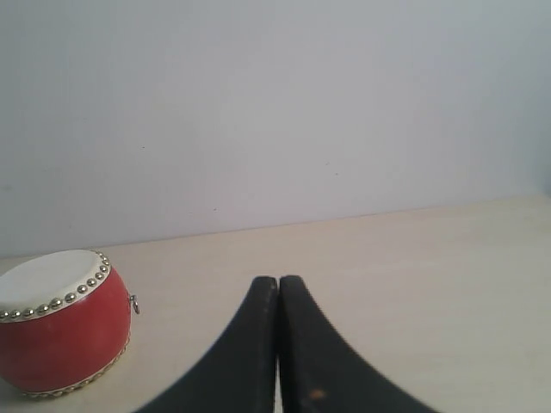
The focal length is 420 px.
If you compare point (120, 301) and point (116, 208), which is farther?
point (116, 208)

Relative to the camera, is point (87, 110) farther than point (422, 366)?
Yes

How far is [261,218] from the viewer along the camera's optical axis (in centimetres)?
71.4

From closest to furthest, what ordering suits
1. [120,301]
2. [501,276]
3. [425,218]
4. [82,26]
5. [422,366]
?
[422,366]
[120,301]
[501,276]
[82,26]
[425,218]

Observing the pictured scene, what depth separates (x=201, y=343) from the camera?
1.514 feet

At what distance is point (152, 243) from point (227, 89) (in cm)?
29.0

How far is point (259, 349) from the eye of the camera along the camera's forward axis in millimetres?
79

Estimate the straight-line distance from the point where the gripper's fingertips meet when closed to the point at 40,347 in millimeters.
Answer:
363

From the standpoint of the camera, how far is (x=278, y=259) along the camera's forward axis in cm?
61.3

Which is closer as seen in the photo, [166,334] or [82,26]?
[166,334]

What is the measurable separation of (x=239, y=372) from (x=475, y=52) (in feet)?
2.14

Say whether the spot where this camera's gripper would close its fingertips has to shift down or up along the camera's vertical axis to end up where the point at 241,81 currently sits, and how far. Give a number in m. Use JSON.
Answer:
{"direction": "up", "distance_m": 0.193}

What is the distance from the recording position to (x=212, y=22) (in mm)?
591

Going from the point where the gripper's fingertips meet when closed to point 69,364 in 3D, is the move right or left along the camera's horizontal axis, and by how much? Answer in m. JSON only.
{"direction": "left", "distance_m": 0.195}

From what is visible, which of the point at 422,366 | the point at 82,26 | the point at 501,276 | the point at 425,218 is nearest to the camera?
the point at 422,366

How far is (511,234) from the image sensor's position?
0.60 metres

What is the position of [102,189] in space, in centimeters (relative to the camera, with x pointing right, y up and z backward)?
(-28.0, 0.0, -69.7)

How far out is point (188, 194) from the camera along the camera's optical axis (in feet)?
2.29

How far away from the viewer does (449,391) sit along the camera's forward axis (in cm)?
36.6

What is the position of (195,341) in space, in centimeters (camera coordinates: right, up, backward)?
(-8.6, -16.6, -46.7)

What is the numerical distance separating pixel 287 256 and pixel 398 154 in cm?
23.9

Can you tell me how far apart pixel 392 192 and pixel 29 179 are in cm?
58.7

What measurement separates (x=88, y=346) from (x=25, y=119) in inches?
15.88

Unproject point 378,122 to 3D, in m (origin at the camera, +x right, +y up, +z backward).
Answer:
(0.159, 0.102, -0.649)

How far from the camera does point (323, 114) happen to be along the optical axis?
643 millimetres

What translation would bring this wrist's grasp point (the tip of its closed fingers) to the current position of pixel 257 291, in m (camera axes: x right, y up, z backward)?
(-0.006, 0.009, 0.016)

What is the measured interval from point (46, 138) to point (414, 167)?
57.9 cm
